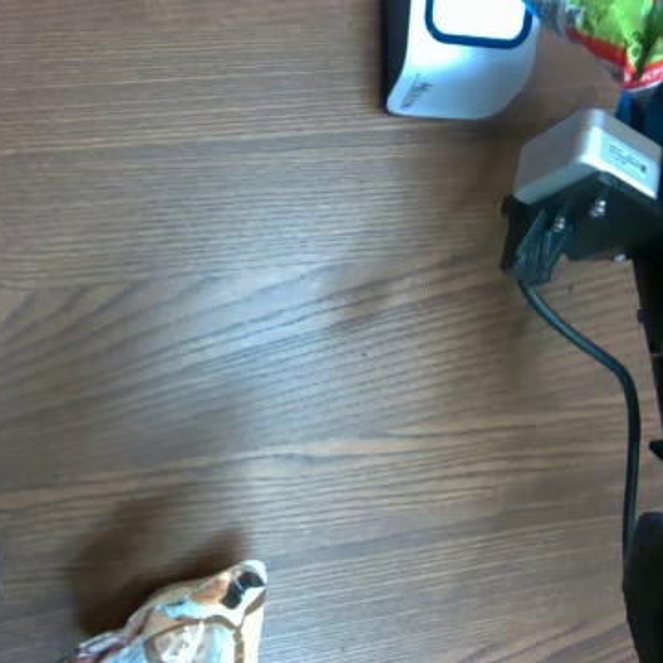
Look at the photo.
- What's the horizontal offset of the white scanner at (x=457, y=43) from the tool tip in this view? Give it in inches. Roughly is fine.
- right by 4 inches
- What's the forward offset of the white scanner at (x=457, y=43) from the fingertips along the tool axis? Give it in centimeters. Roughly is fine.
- 35 centimeters
